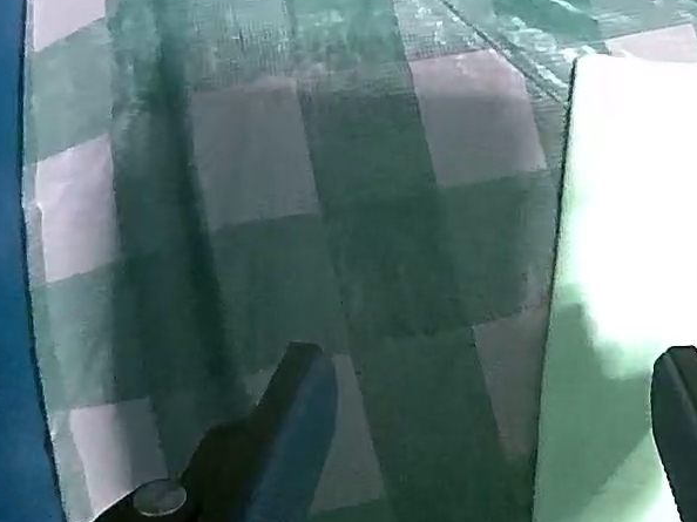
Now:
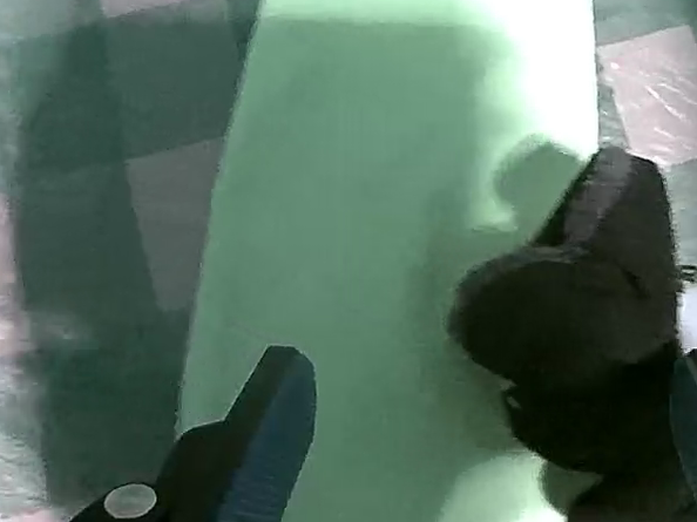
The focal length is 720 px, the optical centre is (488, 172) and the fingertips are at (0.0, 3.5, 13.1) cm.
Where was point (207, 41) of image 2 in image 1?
[534, 217]
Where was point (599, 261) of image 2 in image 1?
out of view
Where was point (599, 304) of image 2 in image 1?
out of view
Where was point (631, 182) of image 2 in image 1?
out of view
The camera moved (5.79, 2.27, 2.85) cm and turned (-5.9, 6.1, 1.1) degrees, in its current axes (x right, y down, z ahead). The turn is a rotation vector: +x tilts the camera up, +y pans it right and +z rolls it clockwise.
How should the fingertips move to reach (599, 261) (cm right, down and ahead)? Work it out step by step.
Same point in image 1: out of view, so can't triangulate
Estimated depth ≈ 12.2 cm
Right of the camera = (x - centre x) · depth / focal length = (599 - 488) · 12.2 / 720 = 1.9 cm
Down from the camera = (y - centre y) · depth / focal length = (261 - 172) · 12.2 / 720 = 1.5 cm
From the fingertips = (right, down, depth) - fingertips = (1.9, 1.5, 12.2) - (0.0, 3.5, 13.1) = (1.9, -2.0, -0.9) cm
Would closing now pinch that exact spot? no
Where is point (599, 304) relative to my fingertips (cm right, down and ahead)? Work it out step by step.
Same point in image 1: out of view, so can't triangulate
Estimated depth ≈ 12.2 cm
Right of the camera = (x - centre x) · depth / focal length = (599 - 488) · 12.2 / 720 = 1.9 cm
Down from the camera = (y - centre y) · depth / focal length = (304 - 172) · 12.2 / 720 = 2.2 cm
From the fingertips = (right, down, depth) - fingertips = (1.9, 2.2, 12.2) - (0.0, 3.5, 13.1) = (1.9, -1.3, -0.9) cm
Would closing now pinch that exact spot? maybe
